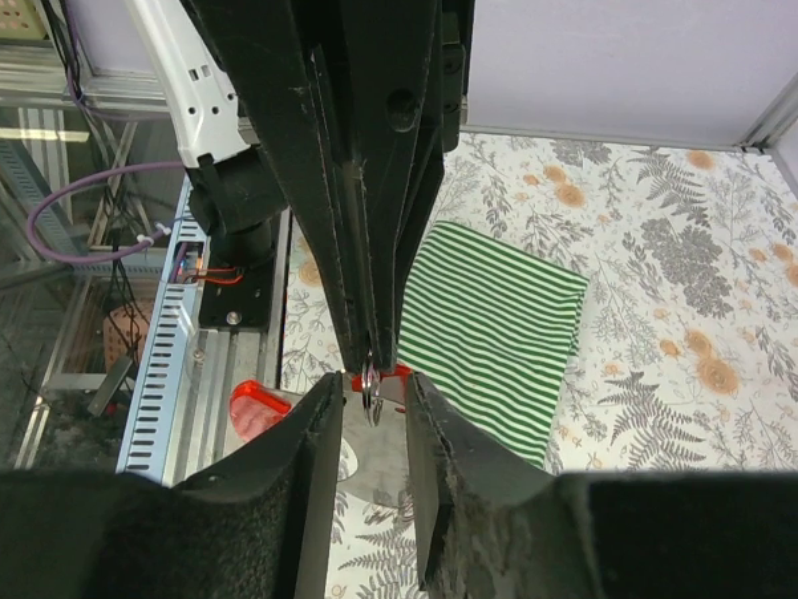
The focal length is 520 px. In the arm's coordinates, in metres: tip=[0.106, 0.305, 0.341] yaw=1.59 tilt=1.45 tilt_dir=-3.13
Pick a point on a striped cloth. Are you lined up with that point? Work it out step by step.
Striped cloth: at (493, 311)
Where the gripper would land if lowered straight down: (339, 557)
Gap right in the image ≈ 0.153 m
Gap up in the image ≈ 0.243 m
Image right, in the arm's axes = (cos(yaw), sin(yaw)) = (cos(1.59), sin(1.59)) = (-0.019, 1.000)
Image up, in the arm's axes = (-sin(yaw), cos(yaw)) = (-1.000, -0.019)
Move = gap right × image right + gap up × image up = 0.153 × (-0.019, 1.000) + 0.243 × (-1.000, -0.019) = (-0.246, 0.148) m
New position = tip + move = (0.106, 0.305) + (-0.246, 0.148) = (-0.140, 0.453) m
Length of the move = √((-0.246)² + 0.148²) = 0.287 m
Lined up (within 0.02 m)? 0.287 ≥ 0.02, so no
